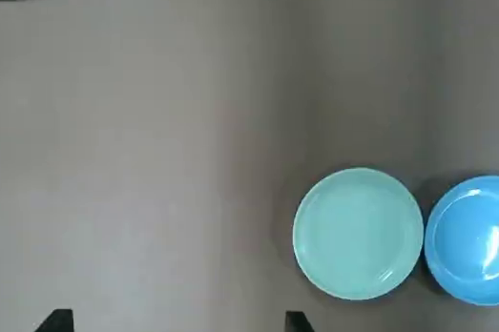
The true width of the green plate @ x=358, y=234 is 20.1 centimeters.
From the viewpoint of this photo, the green plate @ x=358, y=234 is 57.4 centimeters away.
